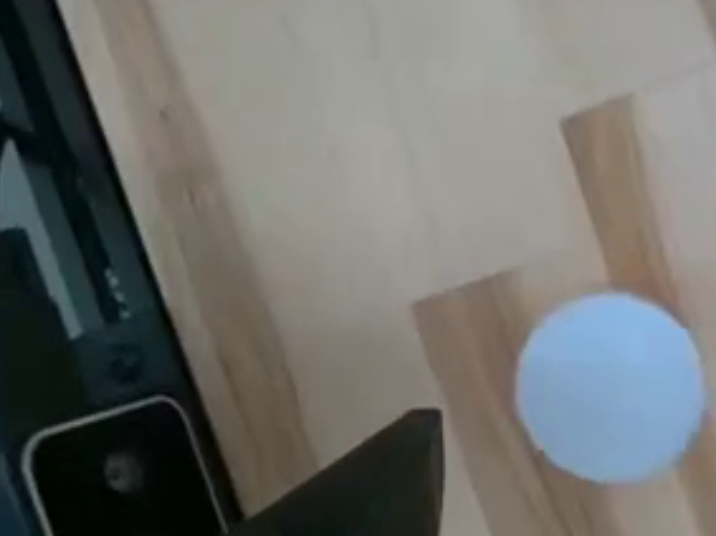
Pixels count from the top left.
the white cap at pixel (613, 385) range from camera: 0.108 m
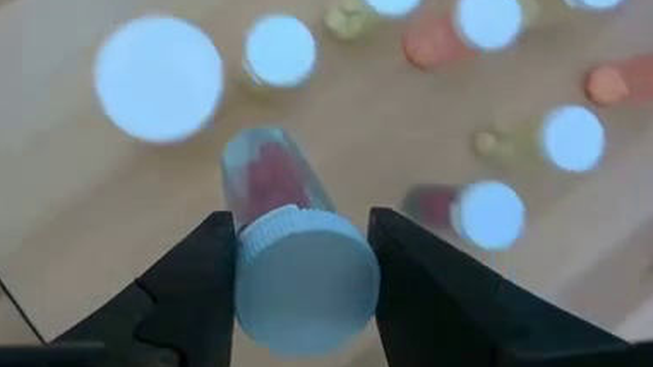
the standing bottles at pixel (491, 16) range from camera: 0.226 m
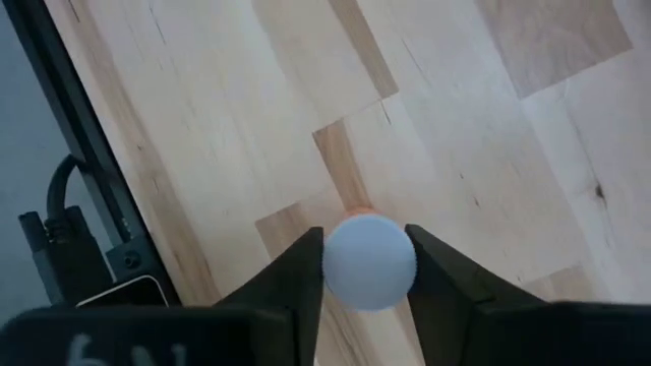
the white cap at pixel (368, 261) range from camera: 0.088 m
